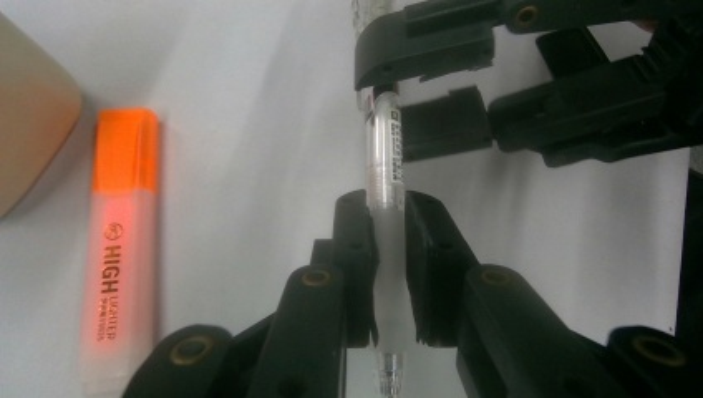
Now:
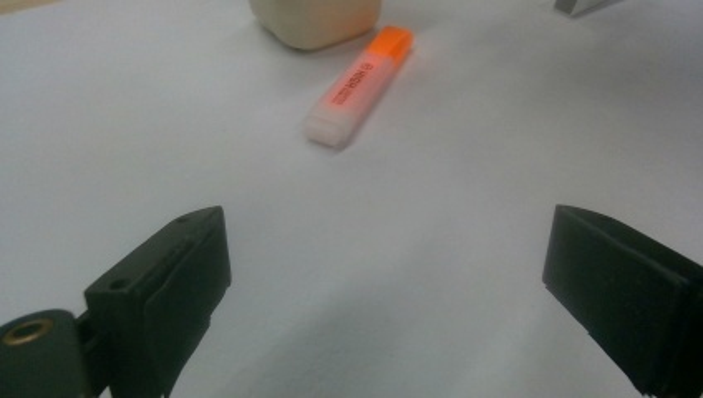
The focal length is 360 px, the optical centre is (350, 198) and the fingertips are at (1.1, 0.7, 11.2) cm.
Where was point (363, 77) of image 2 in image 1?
[120, 259]
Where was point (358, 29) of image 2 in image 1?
[65, 128]
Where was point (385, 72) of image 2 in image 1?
[144, 221]
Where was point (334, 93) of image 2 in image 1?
[94, 317]
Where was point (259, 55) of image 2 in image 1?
out of view
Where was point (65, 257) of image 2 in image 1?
out of view
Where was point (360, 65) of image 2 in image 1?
[103, 232]
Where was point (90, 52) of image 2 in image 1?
out of view
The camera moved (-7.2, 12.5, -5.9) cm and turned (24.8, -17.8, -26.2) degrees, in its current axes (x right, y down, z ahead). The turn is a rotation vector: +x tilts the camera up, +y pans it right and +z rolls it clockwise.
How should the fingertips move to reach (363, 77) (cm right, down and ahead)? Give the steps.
Same point in image 1: (120, 259)
Lens distortion: small
With the camera's turn undone = (120, 259) rotated by (-24.8, 17.8, 26.2) degrees = (200, 327)
Parallax in y = 327 - 77 = 250 px
Pixels from centre = 327 - 198 = 129 px
Depth = (focal length × move down - pixels from centre × move ahead) / parallax = (360 × 12.5 - 129 × (-5.9)) / 250 = (4500 - (-761.1)) / 250 = 5261.1 / 250 = 21.0 cm
Right of the camera = (x - centre x) × depth / focal length = (363 - 350) × 21.0 / 360 = 0.8 cm
Down from the camera = (y - centre y) × depth / focal length = (77 - 198) × 21.0 / 360 = -7.1 cm
From the fingertips = (right, down, depth) - fingertips = (0.8, -7.1, 21.0) - (1.1, 0.7, 11.2) = (-0.3, -7.8, 9.8) cm
Would closing now pinch that exact spot? no
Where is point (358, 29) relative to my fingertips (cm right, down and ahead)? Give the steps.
Same point in image 1: (65, 128)
Lens distortion: small
With the camera's turn undone = (65, 128) rotated by (-24.8, 17.8, 26.2) degrees = (236, 206)
Parallax in y = 206 - 29 = 177 px
Pixels from centre = 206 - 198 = 8 px
Depth = (focal length × move down - pixels from centre × move ahead) / parallax = (360 × 12.5 - 8 × (-5.9)) / 177 = (4500 - (-47.2)) / 177 = 4547.2 / 177 = 25.7 cm
Right of the camera = (x - centre x) × depth / focal length = (358 - 350) × 25.7 / 360 = 0.6 cm
Down from the camera = (y - centre y) × depth / focal length = (29 - 198) × 25.7 / 360 = -12.1 cm
From the fingertips = (right, down, depth) - fingertips = (0.6, -12.1, 25.7) - (1.1, 0.7, 11.2) = (-0.5, -12.8, 14.5) cm
Would closing now pinch that exact spot? no
